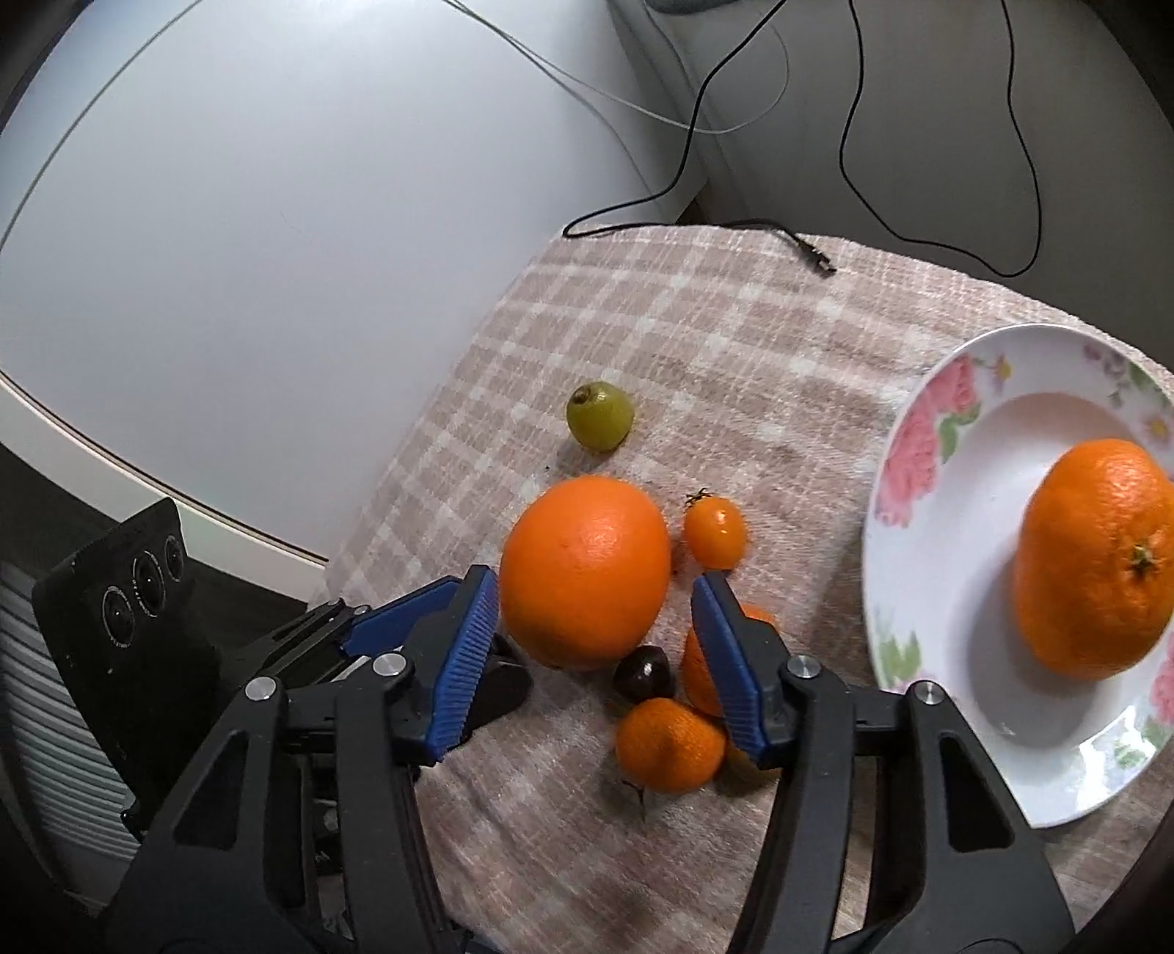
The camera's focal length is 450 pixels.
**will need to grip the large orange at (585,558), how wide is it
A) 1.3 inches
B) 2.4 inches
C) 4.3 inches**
B)

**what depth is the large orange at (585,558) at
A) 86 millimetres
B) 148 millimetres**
B)

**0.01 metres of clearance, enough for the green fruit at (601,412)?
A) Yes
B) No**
B)

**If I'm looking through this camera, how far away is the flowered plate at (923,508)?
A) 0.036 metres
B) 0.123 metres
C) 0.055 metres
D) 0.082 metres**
B)

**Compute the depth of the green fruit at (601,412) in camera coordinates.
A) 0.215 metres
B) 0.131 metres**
A)

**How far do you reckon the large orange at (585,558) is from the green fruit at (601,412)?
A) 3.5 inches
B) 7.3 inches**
A)

